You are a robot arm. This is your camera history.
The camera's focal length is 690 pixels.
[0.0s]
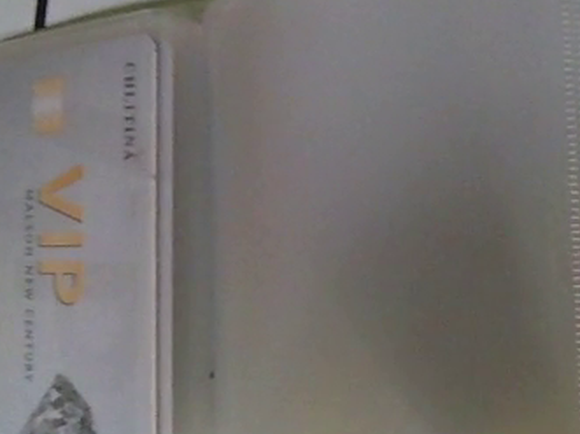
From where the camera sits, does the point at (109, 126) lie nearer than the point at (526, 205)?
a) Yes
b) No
b
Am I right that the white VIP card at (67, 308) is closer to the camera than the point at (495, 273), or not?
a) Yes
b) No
b
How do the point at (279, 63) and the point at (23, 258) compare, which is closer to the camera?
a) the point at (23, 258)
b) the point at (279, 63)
b
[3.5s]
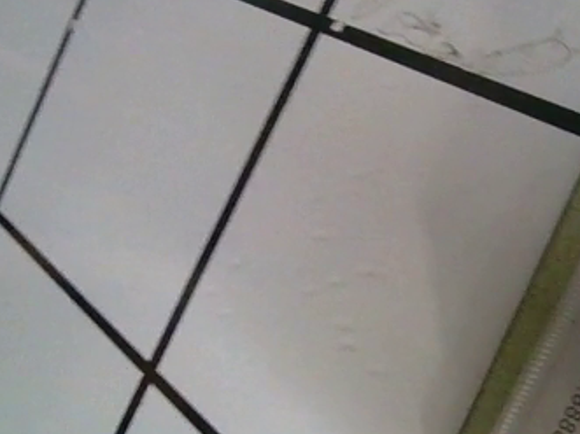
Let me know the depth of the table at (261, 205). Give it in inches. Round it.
7 inches
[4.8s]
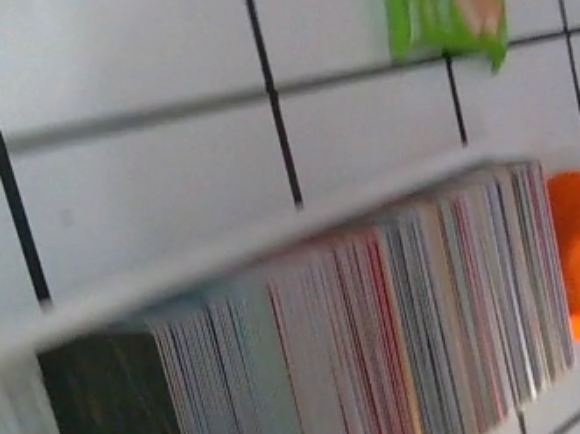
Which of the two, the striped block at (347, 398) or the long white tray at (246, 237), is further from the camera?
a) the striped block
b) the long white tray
b
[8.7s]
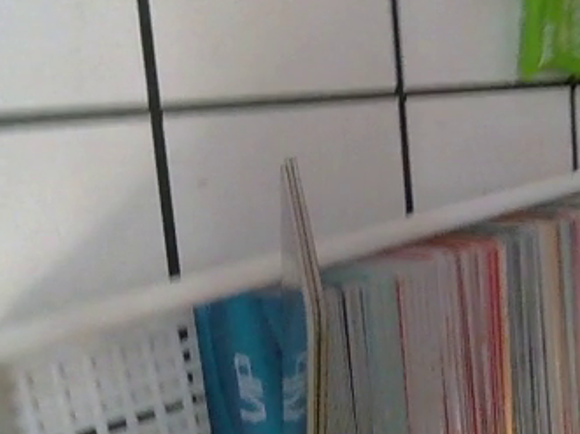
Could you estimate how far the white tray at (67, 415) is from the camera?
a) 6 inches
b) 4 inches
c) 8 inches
c
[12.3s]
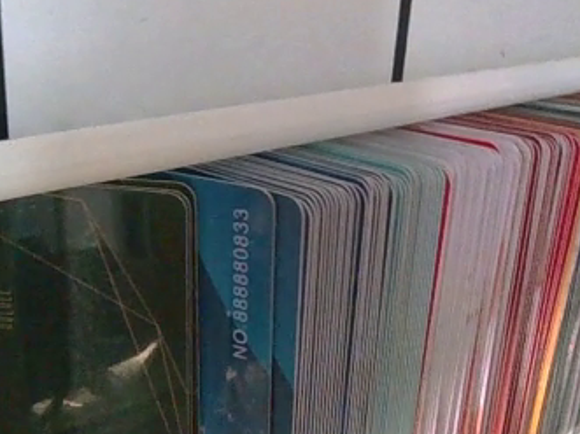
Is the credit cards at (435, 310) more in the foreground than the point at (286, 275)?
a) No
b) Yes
a
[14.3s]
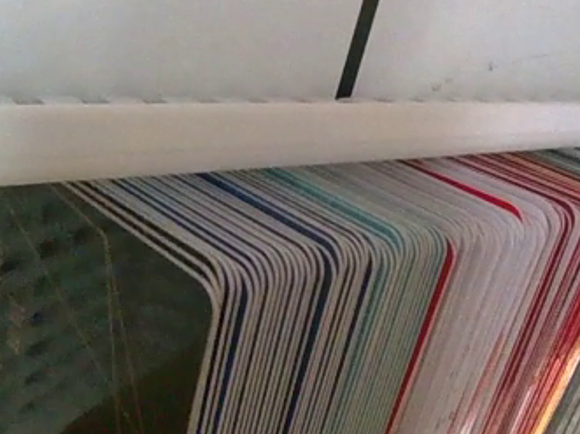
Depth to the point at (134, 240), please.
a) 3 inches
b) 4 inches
a
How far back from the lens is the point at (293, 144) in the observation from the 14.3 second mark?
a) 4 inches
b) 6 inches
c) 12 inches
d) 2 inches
a
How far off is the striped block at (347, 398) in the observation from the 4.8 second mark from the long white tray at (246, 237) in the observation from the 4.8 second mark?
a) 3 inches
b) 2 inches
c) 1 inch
a
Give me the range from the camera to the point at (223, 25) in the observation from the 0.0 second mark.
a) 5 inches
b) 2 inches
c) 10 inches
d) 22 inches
a
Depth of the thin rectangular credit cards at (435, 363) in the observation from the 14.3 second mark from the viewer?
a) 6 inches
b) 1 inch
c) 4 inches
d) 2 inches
c
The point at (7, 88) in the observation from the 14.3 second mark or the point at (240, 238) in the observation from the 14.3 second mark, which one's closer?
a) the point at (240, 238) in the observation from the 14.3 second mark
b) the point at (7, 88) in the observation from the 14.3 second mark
a
